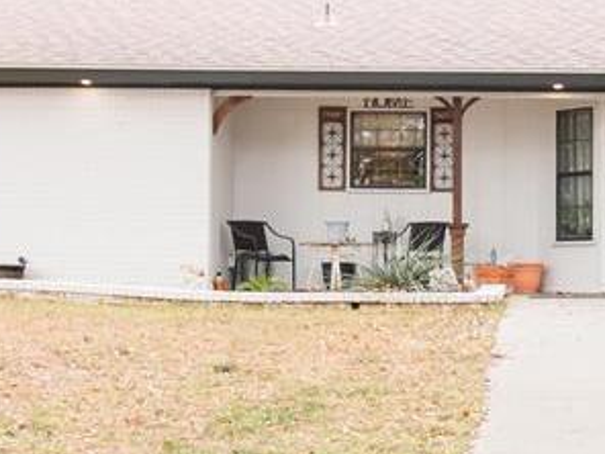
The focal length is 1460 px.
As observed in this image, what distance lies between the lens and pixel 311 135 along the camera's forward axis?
18356mm

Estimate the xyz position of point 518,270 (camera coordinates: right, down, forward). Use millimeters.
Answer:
(2532, 510, 17062)

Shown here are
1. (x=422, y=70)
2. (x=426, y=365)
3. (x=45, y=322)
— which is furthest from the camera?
(x=422, y=70)

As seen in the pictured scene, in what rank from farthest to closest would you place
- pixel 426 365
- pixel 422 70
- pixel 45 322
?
1. pixel 422 70
2. pixel 45 322
3. pixel 426 365

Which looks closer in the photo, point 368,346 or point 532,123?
point 368,346

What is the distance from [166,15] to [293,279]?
3960 millimetres

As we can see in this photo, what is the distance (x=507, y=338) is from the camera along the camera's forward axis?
41.8 ft

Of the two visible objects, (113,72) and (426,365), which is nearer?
(426,365)

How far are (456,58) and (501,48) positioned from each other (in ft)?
2.26

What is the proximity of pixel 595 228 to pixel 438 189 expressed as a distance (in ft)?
6.95

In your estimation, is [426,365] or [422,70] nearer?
[426,365]

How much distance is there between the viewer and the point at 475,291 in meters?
15.4

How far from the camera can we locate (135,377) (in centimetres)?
1072

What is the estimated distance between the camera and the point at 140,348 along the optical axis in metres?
11.9

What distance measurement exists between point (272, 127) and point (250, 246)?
172 cm

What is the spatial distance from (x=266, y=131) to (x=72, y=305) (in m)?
4.43

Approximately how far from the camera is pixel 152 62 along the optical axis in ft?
56.1

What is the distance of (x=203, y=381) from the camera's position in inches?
419

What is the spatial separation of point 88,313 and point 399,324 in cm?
297

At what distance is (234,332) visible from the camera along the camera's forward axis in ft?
42.7

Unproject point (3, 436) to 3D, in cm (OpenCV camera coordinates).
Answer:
(-172, 123, 882)

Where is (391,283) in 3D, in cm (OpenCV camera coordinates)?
(95, 60, 1558)

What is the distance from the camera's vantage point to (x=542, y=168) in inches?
698
